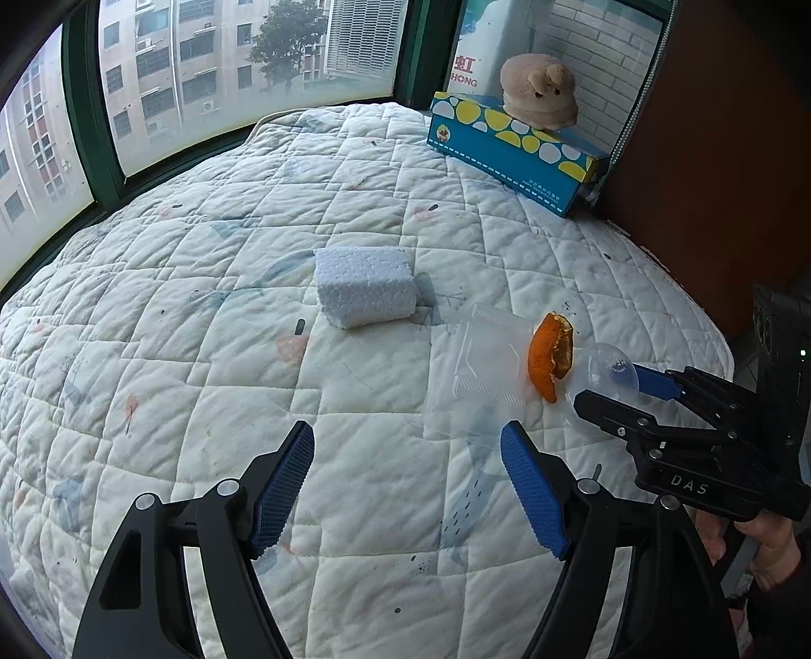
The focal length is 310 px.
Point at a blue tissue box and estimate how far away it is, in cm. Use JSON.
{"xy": [512, 152], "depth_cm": 30.4}
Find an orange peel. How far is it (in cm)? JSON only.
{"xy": [550, 356], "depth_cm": 16.1}
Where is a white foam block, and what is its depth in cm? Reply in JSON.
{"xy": [363, 295], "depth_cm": 18.9}
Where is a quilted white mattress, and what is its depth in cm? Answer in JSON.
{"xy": [201, 356], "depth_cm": 17.4}
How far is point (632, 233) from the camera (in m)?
0.334
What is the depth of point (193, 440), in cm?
14.5
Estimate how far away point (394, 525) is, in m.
0.139
